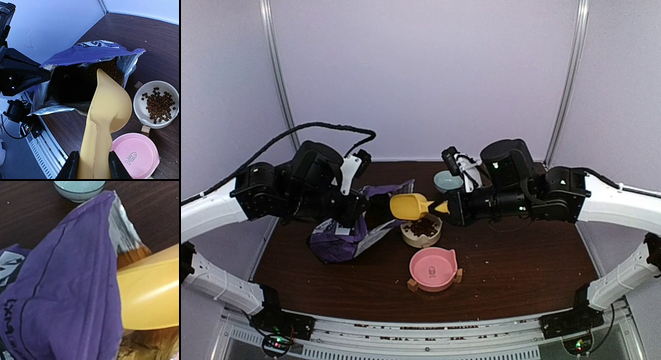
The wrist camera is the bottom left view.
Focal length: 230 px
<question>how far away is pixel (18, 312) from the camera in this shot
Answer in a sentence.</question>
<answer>Seen from the camera, pixel (18, 312) lies at a depth of 112 mm.</answer>
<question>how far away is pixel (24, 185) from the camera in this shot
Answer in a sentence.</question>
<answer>Seen from the camera, pixel (24, 185) lies at a depth of 503 mm.</answer>
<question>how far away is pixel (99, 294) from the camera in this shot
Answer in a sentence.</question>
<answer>Seen from the camera, pixel (99, 294) lies at a depth of 96 mm.</answer>
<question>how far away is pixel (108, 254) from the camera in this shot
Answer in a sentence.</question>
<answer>Seen from the camera, pixel (108, 254) lies at a depth of 111 mm.</answer>
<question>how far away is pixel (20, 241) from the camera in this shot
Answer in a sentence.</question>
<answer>Seen from the camera, pixel (20, 241) lies at a depth of 427 mm.</answer>
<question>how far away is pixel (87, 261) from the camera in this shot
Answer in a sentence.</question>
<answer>Seen from the camera, pixel (87, 261) lies at a depth of 114 mm.</answer>
